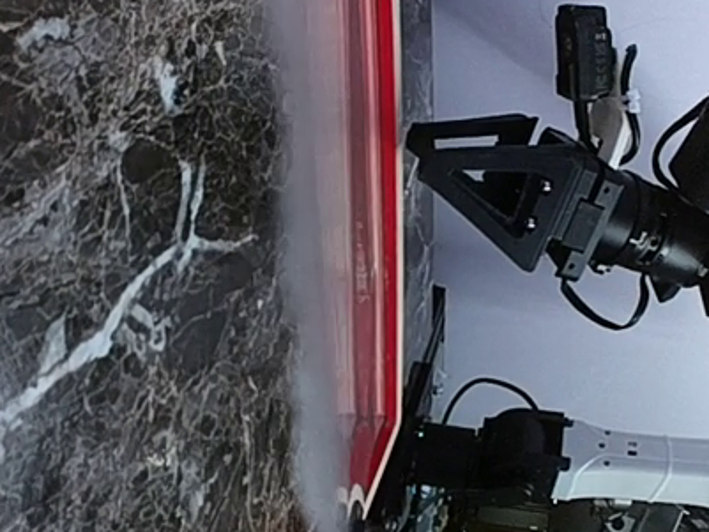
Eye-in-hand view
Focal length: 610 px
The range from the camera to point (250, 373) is 0.227 meters.
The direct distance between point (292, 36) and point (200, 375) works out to 0.132 meters.
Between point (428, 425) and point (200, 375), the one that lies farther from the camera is point (428, 425).
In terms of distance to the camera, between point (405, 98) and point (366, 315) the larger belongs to point (405, 98).
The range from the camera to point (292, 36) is 0.224 meters.
